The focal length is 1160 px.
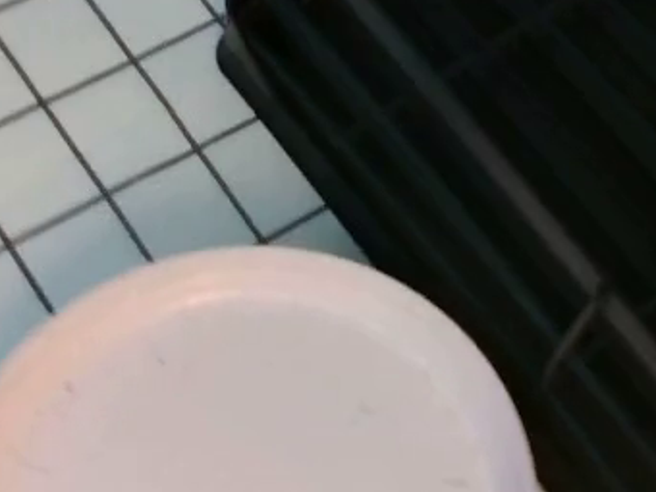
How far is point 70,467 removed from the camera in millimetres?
409

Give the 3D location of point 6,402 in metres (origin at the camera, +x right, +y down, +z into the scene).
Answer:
(-0.111, 0.055, 0.414)

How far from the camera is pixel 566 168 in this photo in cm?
45.9

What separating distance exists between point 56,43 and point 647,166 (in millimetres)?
255

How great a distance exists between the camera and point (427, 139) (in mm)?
460

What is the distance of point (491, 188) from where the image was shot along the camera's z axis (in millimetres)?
453

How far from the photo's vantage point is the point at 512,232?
44.5 centimetres

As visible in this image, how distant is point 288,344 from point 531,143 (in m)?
0.130

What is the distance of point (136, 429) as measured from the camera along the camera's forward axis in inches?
16.29

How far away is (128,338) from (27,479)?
6.0 cm

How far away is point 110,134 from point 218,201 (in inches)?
2.20

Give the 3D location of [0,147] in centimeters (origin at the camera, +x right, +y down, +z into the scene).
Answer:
(-13.3, -4.0, 49.3)

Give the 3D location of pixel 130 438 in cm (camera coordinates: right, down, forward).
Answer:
(-6.9, 6.8, 41.2)

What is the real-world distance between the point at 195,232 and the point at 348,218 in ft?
0.206

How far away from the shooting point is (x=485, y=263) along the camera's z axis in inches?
17.19

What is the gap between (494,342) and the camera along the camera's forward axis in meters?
0.422

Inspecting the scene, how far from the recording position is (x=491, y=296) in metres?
0.430

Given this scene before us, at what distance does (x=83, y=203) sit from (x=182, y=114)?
0.056m
